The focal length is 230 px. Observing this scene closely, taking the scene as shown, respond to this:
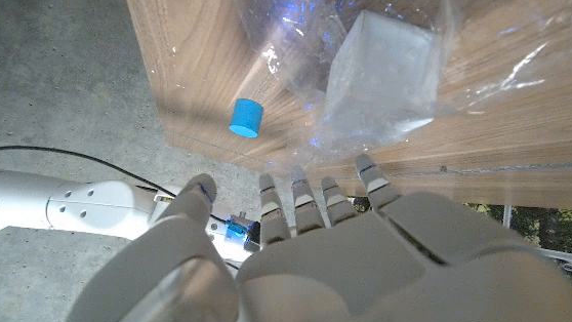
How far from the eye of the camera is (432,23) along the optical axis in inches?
5.60

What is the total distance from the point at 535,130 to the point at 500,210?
0.41 m

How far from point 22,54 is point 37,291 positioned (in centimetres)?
62.1

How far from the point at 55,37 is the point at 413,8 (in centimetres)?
96.6

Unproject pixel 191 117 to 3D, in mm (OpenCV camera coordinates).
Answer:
(-177, -73, 421)

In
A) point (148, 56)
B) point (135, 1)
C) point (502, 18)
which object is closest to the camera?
point (502, 18)

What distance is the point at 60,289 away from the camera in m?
0.62

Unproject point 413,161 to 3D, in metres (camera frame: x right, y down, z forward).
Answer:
(0.208, 0.002, 0.383)

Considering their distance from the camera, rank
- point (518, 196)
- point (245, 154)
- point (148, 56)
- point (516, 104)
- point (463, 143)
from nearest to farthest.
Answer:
point (516, 104)
point (148, 56)
point (463, 143)
point (518, 196)
point (245, 154)

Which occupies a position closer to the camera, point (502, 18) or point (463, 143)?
point (502, 18)

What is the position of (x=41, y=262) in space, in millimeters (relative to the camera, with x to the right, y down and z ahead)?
(-695, 264, 610)

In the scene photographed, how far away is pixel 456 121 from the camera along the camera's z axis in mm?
239

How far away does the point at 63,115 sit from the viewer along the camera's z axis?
0.67m

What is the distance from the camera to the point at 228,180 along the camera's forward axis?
83.9 cm

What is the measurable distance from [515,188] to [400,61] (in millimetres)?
412

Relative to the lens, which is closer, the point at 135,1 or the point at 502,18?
the point at 502,18

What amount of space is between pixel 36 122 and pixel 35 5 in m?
0.32

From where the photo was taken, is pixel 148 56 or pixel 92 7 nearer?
pixel 148 56

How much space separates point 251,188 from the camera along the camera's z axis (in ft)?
2.86

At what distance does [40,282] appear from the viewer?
60.5 centimetres

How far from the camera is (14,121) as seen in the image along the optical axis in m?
0.62

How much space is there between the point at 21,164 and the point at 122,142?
0.860ft

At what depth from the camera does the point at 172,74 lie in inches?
10.77
